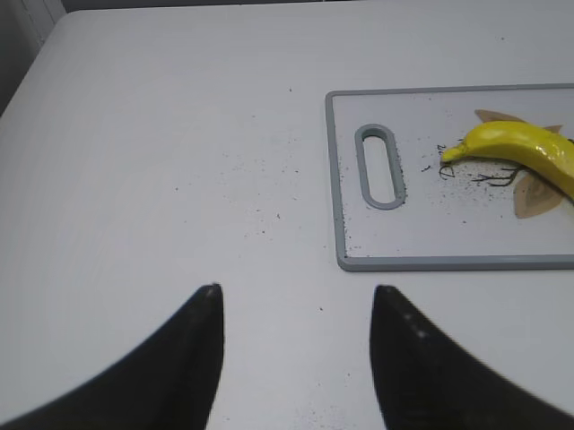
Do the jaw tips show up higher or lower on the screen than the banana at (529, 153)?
Lower.
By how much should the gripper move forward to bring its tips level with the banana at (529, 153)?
11.7 inches.
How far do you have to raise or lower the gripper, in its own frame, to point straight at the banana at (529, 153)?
Down 1.1 inches.
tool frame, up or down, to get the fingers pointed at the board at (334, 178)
Down.
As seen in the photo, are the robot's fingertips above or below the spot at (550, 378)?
Above.
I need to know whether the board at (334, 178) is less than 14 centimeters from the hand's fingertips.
No.
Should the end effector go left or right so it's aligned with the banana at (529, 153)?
Right.
